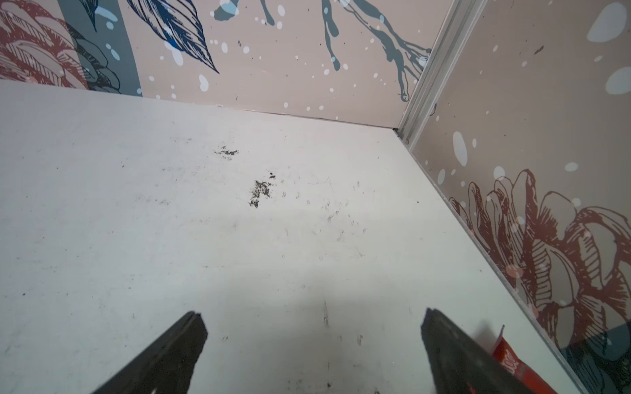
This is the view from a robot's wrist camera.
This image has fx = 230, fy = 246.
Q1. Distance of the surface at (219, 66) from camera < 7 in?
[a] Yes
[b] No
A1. [b]

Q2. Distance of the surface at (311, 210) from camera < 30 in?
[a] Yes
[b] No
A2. [a]

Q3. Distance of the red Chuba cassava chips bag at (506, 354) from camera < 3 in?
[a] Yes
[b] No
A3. [b]

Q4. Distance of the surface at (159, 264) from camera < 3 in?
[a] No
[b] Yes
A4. [a]

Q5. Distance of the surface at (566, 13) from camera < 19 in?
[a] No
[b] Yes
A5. [b]

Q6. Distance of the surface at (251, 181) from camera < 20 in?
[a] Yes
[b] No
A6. [a]

